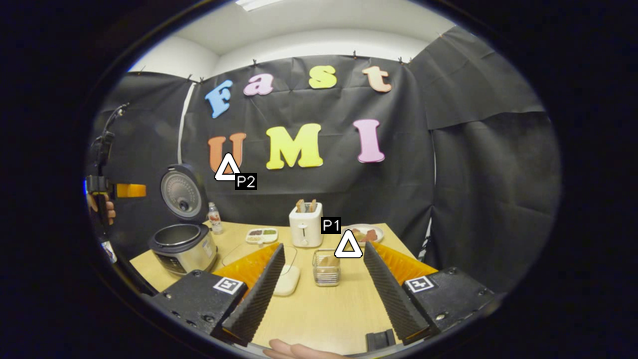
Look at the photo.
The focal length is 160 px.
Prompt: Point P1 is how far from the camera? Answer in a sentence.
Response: In camera coordinates, point P1 has a depth of 37.0 centimetres.

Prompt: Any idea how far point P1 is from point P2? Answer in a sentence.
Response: From point P1 to point P2 it is 96.5 centimetres.

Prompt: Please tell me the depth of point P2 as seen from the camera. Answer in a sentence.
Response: Measured from the camera, point P2 is 96.1 centimetres away.

